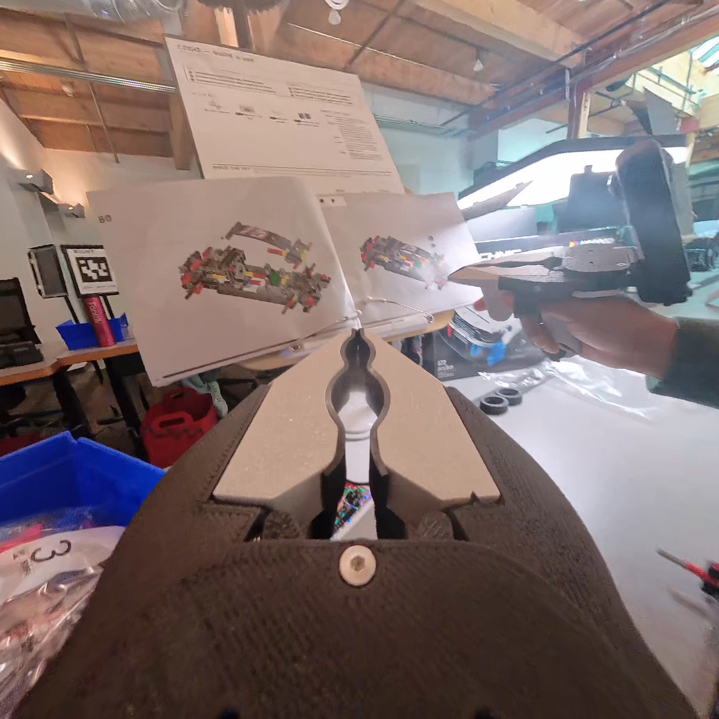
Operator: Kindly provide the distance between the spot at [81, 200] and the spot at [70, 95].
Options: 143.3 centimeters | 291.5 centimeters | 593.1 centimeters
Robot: 143.3 centimeters
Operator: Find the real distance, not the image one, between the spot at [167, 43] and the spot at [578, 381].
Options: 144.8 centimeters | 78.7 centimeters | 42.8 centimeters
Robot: 78.7 centimeters
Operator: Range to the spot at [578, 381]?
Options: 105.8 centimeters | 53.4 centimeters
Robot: 53.4 centimeters
